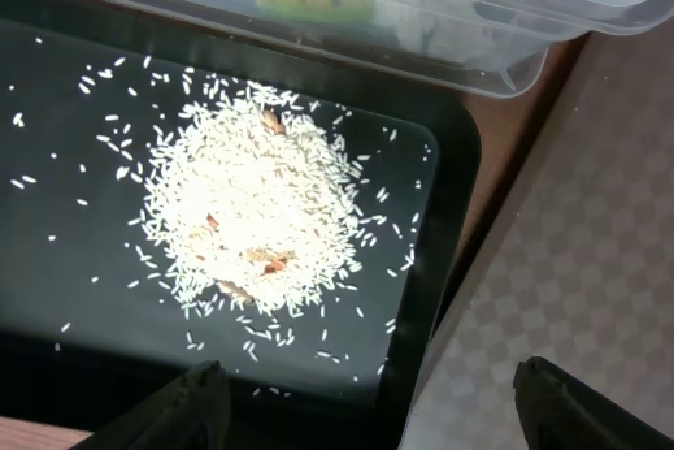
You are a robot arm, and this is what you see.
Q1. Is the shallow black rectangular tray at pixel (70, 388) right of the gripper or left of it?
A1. left

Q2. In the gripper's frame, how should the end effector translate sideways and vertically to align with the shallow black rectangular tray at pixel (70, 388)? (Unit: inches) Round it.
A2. left: 6 / down: 4

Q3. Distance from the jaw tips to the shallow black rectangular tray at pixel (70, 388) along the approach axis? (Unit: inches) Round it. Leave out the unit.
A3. 4

